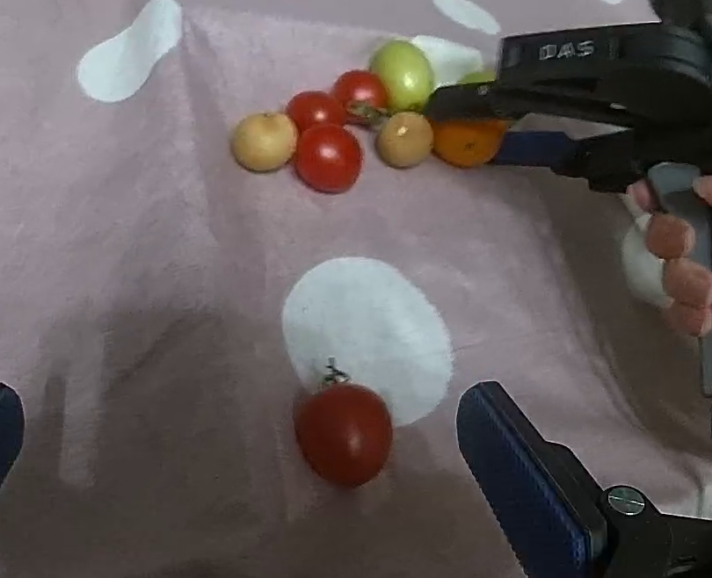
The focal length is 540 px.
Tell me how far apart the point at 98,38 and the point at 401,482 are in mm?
251

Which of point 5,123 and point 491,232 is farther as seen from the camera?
point 491,232

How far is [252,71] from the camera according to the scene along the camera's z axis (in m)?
0.243

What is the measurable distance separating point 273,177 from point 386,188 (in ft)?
0.179

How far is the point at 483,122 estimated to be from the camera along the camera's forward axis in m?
0.250

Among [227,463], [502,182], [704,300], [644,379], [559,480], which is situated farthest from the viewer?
[502,182]

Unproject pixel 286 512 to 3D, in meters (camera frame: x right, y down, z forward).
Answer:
(-0.017, 0.062, 0.140)

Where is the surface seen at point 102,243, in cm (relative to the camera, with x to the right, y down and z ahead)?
(-8.6, -1.4, 16.9)

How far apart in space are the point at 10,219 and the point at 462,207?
0.651 ft

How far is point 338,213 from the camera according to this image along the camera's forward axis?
0.224 metres

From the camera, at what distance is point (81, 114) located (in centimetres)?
20.2

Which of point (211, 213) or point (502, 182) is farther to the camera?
point (502, 182)

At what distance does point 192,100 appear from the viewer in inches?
7.76

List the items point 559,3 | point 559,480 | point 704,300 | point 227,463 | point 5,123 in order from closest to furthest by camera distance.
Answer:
1. point 559,480
2. point 227,463
3. point 704,300
4. point 5,123
5. point 559,3

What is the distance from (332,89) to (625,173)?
0.152 m

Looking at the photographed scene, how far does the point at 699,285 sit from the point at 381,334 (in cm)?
11.8

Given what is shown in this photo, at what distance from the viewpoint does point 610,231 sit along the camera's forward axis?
28.6cm

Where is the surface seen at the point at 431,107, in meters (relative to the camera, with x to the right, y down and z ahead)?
(0.038, -0.085, 0.249)

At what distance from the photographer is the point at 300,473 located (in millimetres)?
149

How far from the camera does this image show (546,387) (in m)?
0.207

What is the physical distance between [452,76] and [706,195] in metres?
0.182

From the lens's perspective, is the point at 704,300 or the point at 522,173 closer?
the point at 704,300

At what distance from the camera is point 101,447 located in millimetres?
130
